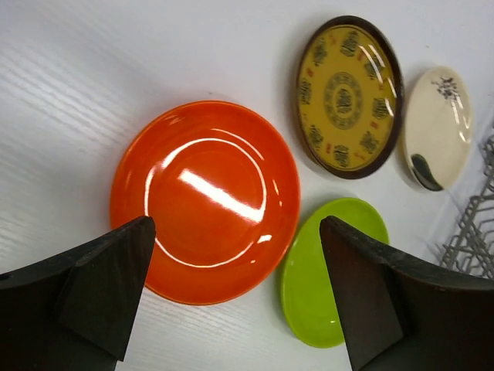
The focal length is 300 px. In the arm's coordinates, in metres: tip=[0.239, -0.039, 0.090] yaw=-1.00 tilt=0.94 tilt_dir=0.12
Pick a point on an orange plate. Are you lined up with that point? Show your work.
Orange plate: pixel (204, 201)
Where the gripper would land if it went straight down: (184, 206)
Gap right in the image: about 0.016 m
Gap up in the image: about 0.003 m
Image right, in the arm's axes = (cos(yaw), sin(yaw)) = (cos(-1.00), sin(-1.00)) = (0.540, -0.841)
Image up, in the arm's axes = (-sin(yaw), cos(yaw)) = (0.841, 0.540)
Move = gap right * image right + gap up * image up = 0.016 * (0.540, -0.841) + 0.003 * (0.841, 0.540) = (0.011, -0.012) m
Target = tip + move = (0.239, -0.039) + (0.011, -0.012) = (0.250, -0.051) m
Distance to move = sqrt(0.011^2 + (-0.012)^2) = 0.016 m
Lined up (within 0.02 m)? 0.016 < 0.02, so yes
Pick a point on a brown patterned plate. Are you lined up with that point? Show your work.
Brown patterned plate: pixel (347, 96)
Where the gripper would land if it went straight down: (184, 206)
Gap right in the image: about 0.166 m
Gap up in the image: about 0.096 m
Image right, in the arm's axes = (cos(yaw), sin(yaw)) = (cos(-1.00), sin(-1.00)) = (0.540, -0.841)
Image up, in the arm's axes = (-sin(yaw), cos(yaw)) = (0.841, 0.540)
Move = gap right * image right + gap up * image up = 0.166 * (0.540, -0.841) + 0.096 * (0.841, 0.540) = (0.170, -0.088) m
Target = tip + move = (0.239, -0.039) + (0.170, -0.088) = (0.409, -0.127) m
Distance to move = sqrt(0.170^2 + (-0.088)^2) = 0.191 m
Lined up (within 0.02 m)? 0.191 >= 0.02, so no
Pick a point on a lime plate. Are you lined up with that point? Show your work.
Lime plate: pixel (307, 278)
Where the gripper would land if it went straight down: (184, 206)
Gap right in the image: about 0.118 m
Gap up in the image: about -0.077 m
Image right, in the arm's axes = (cos(yaw), sin(yaw)) = (cos(-1.00), sin(-1.00)) = (0.540, -0.841)
Image up, in the arm's axes = (-sin(yaw), cos(yaw)) = (0.841, 0.540)
Move = gap right * image right + gap up * image up = 0.118 * (0.540, -0.841) + (-0.077) * (0.841, 0.540) = (-0.001, -0.141) m
Target = tip + move = (0.239, -0.039) + (-0.001, -0.141) = (0.238, -0.180) m
Distance to move = sqrt((-0.001)^2 + (-0.141)^2) = 0.141 m
Lined up (within 0.02 m)? 0.141 >= 0.02, so no
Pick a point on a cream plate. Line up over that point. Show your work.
Cream plate: pixel (439, 127)
Where the gripper would land if it went straight down: (184, 206)
Gap right in the image: about 0.338 m
Gap up in the image: about 0.077 m
Image right, in the arm's axes = (cos(yaw), sin(yaw)) = (cos(-1.00), sin(-1.00)) = (0.540, -0.841)
Image up, in the arm's axes = (-sin(yaw), cos(yaw)) = (0.841, 0.540)
Move = gap right * image right + gap up * image up = 0.338 * (0.540, -0.841) + 0.077 * (0.841, 0.540) = (0.247, -0.243) m
Target = tip + move = (0.239, -0.039) + (0.247, -0.243) = (0.486, -0.282) m
Distance to move = sqrt(0.247^2 + (-0.243)^2) = 0.346 m
Lined up before moving (within 0.02 m)? 0.346 >= 0.02, so no
